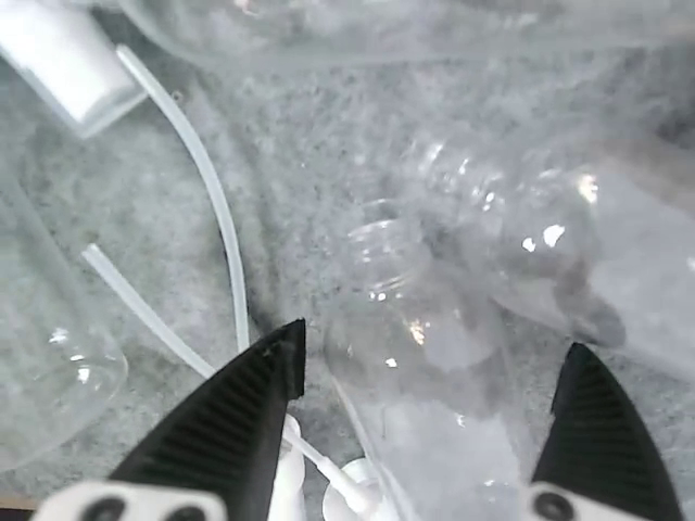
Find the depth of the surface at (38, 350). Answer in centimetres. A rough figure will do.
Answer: ~14 centimetres
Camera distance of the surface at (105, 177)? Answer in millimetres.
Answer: ~119 millimetres
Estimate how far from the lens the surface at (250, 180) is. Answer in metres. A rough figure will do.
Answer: ~0.12 metres
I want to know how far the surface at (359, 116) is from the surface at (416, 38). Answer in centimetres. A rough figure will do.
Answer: ~2 centimetres
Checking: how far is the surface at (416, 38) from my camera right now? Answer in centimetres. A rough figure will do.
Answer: ~11 centimetres
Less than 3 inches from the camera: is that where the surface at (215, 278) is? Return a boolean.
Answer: false
